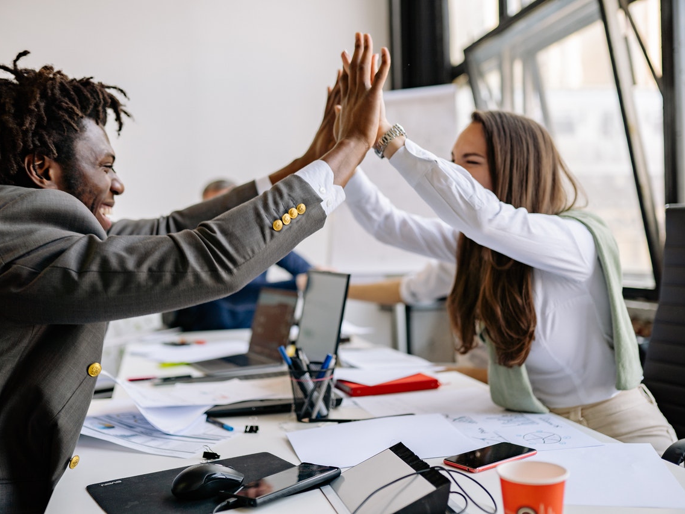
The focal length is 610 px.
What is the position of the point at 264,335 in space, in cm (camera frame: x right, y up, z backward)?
(-27, -27, -209)

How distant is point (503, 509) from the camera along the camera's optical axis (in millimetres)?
731

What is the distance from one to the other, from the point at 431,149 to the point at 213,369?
85.3 inches

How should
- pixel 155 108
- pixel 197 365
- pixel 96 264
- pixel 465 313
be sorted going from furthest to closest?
pixel 155 108 → pixel 197 365 → pixel 465 313 → pixel 96 264

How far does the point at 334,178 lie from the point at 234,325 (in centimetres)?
205

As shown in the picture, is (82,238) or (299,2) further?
(299,2)

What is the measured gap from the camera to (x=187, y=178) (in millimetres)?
4211

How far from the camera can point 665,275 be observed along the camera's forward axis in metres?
1.52

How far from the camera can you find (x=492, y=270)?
1448 millimetres

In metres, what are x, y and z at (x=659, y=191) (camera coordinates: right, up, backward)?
(1.30, 0.27, -2.49)

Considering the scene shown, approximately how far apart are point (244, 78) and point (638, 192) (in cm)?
281

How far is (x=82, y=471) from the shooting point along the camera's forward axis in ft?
3.32

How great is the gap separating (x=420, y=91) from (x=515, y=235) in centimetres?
255

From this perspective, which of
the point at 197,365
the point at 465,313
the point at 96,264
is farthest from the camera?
the point at 197,365

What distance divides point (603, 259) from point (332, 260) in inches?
103

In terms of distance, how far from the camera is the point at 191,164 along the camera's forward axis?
4222 millimetres

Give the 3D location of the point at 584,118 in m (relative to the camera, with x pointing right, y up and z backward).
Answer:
(1.17, 0.67, -2.94)

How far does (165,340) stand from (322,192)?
1712 mm

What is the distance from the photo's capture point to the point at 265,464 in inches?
39.2

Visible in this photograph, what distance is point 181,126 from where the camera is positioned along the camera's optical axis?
420 cm

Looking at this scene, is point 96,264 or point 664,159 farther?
point 664,159

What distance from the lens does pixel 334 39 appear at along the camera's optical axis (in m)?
4.42
